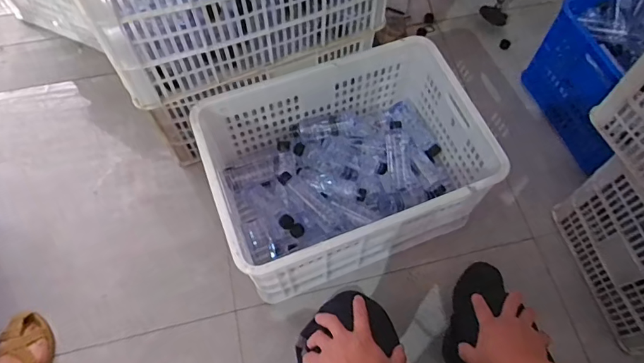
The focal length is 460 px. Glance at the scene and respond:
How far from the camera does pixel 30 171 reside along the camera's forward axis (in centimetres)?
135.1

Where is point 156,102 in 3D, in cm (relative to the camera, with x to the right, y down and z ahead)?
(-34.0, -16.4, 95.8)

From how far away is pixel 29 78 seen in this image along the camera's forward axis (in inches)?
58.26

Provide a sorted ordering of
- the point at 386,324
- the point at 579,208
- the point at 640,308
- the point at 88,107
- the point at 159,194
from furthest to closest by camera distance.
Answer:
1. the point at 88,107
2. the point at 159,194
3. the point at 579,208
4. the point at 640,308
5. the point at 386,324

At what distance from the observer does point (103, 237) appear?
124.2cm

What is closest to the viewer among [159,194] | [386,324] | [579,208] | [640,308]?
[386,324]

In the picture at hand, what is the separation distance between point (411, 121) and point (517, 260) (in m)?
0.492

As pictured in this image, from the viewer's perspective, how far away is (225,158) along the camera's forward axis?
1223 millimetres

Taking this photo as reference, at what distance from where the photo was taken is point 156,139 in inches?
54.82

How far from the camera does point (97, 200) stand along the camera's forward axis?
130.2 centimetres

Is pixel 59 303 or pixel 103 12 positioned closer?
pixel 103 12

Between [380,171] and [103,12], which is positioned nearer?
[103,12]

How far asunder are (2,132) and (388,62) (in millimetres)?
1153

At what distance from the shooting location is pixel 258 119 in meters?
1.154

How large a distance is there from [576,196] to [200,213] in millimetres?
982

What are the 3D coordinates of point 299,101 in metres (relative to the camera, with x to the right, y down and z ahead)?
(-0.055, -0.206, 1.165)

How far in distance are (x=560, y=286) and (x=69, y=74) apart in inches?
63.69

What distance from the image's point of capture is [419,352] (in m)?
1.117

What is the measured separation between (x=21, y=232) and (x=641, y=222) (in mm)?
1530

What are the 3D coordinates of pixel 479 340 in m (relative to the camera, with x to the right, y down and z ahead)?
(0.218, 0.219, 0.623)

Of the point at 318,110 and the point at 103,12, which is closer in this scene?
the point at 103,12

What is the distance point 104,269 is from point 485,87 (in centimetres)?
122.9

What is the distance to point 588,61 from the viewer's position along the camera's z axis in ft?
3.834
